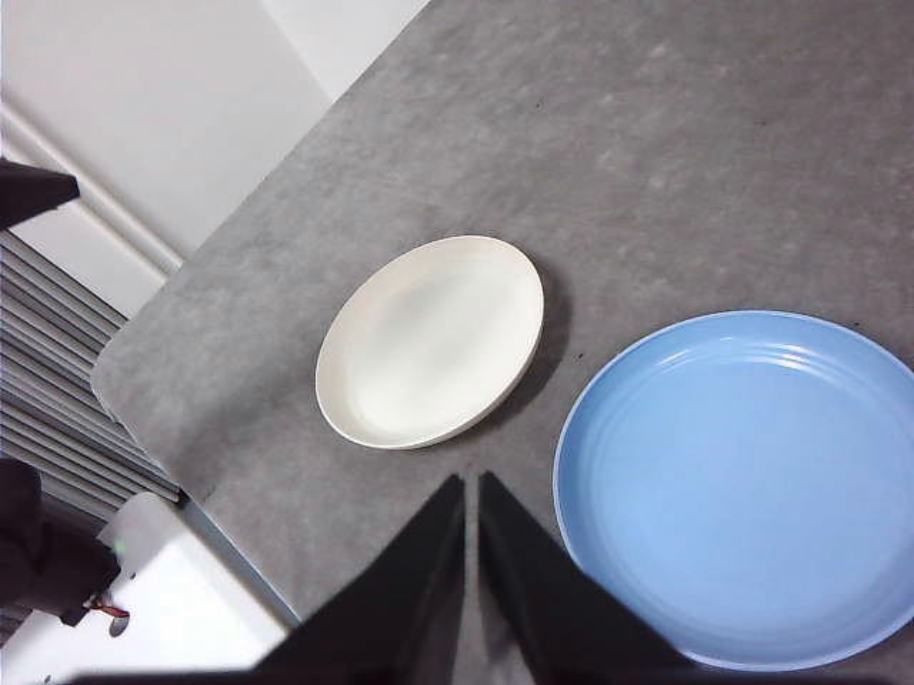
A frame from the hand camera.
Input: Seen through the front of a slide of this image, which side holds the blue plate at (734, 478), right or left?
Output: Right
Input: If I flick the blue plate at (734, 478) sideways toward whichever left-or-right border of the image is closest, does it go right or left?
Output: Right
